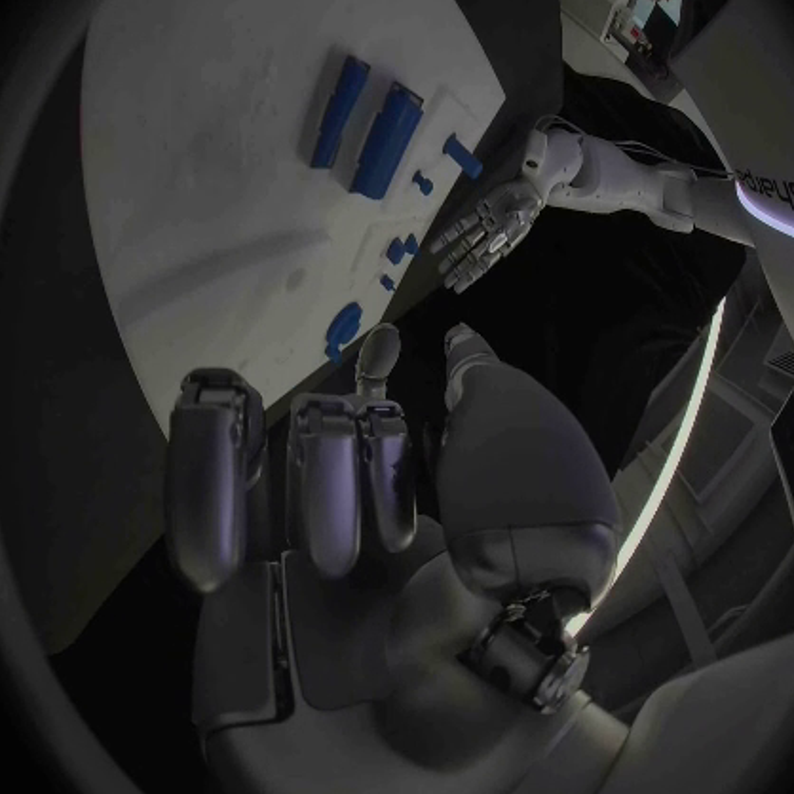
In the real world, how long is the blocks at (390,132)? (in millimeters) Approximately 62mm.
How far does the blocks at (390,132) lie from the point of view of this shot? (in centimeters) Roughly 13.3cm.
